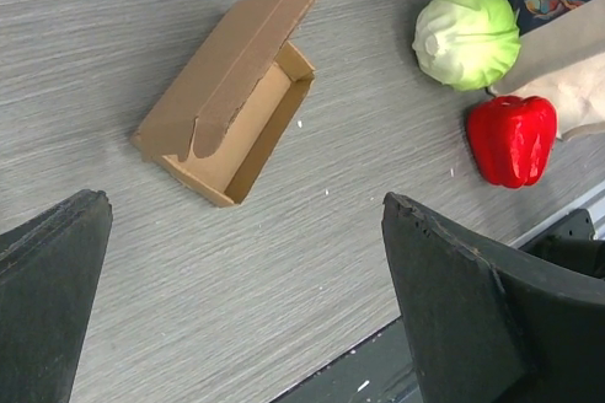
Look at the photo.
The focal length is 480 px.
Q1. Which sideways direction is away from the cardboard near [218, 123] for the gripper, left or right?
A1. Right.

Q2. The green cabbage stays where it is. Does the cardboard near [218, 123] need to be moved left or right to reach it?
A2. Right.

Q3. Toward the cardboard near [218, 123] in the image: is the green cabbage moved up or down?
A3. Down.

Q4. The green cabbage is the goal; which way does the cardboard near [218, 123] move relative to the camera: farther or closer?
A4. Farther.

